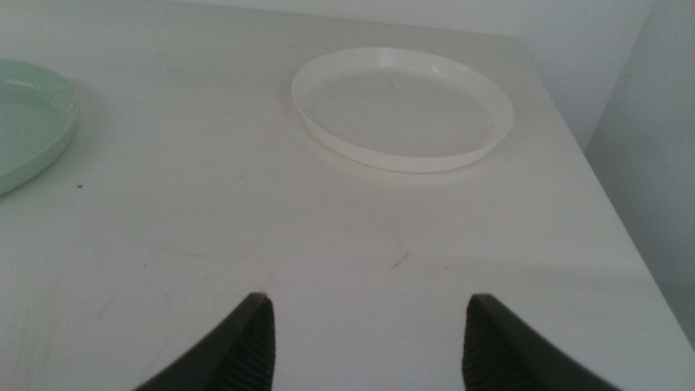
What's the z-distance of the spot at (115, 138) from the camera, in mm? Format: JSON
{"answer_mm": 369}
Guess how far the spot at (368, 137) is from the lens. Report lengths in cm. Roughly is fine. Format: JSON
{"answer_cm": 40}
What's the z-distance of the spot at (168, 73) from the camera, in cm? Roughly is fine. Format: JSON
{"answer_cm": 45}
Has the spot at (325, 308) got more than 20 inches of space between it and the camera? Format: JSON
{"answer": false}
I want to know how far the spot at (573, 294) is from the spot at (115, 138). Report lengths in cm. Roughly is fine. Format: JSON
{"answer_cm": 33}
